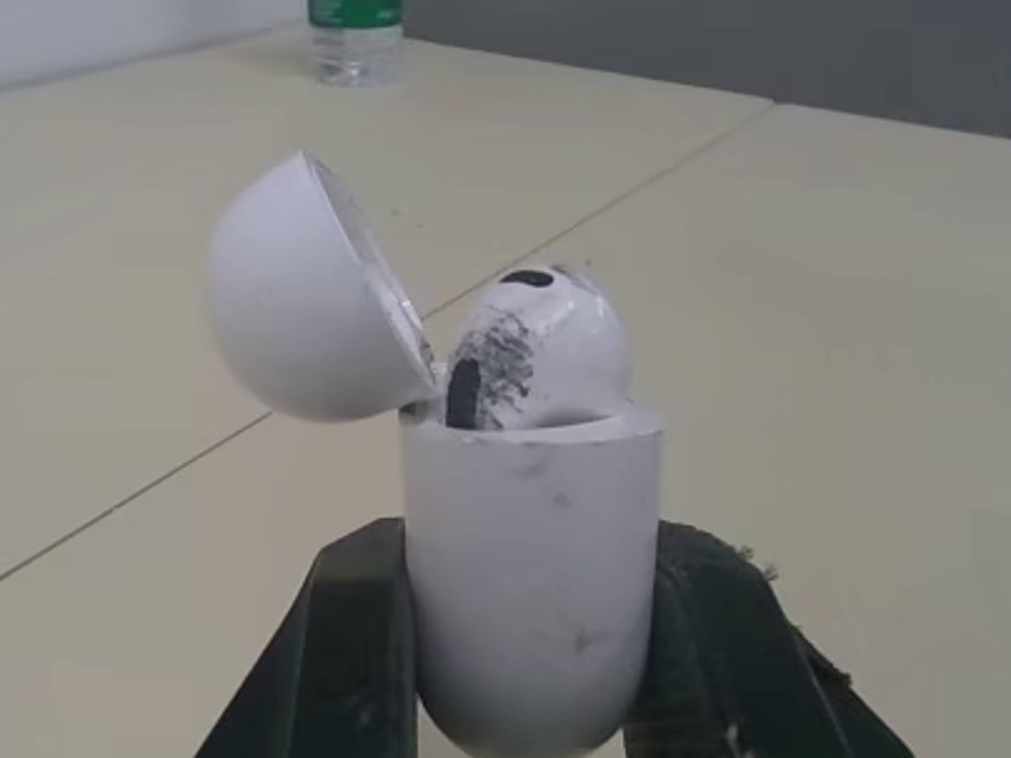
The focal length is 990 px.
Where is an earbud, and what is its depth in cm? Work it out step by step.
Pixel: (541, 348)
Endpoints: (456, 348), (626, 348)
Apparent size = 626 - 456 = 170 px
Actual size ≈ 1.3 cm
Distance from the camera = focal length * actual size / apparent size = 990 * 1.3 / 170 = 7.6 cm
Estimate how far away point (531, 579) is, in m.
0.07
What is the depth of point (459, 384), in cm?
7.5
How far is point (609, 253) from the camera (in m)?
0.42
